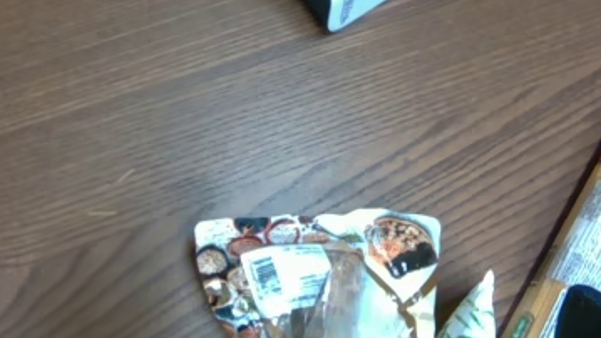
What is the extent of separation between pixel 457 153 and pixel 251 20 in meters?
0.178

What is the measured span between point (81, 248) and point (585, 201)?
33.9cm

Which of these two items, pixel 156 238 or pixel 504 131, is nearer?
pixel 156 238

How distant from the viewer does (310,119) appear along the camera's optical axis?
0.387 meters

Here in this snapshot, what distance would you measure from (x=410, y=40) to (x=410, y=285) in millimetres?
182

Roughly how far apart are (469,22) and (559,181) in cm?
13.6

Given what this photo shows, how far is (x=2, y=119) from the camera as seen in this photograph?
352 mm

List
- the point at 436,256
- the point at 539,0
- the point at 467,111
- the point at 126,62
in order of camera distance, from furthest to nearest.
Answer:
the point at 539,0
the point at 467,111
the point at 126,62
the point at 436,256

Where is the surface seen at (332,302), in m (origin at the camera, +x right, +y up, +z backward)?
(0.017, -0.076, -0.322)

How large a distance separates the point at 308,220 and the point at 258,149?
67mm

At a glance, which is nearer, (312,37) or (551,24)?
(312,37)

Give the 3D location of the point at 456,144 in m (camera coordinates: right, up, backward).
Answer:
(0.112, 0.018, -0.402)

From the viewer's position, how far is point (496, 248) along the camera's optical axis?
391 mm

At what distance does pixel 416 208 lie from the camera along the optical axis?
38.8 cm

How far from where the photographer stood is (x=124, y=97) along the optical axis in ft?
1.209

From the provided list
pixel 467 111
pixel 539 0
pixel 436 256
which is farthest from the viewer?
pixel 539 0

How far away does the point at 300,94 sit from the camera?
39.0 cm

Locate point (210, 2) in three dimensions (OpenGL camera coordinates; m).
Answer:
(-0.068, 0.124, -0.393)

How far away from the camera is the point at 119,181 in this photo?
0.357 meters

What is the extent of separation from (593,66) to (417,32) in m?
0.142

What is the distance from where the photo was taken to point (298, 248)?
32.5 centimetres

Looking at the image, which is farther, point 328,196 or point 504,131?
point 504,131

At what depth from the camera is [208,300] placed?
1.154ft
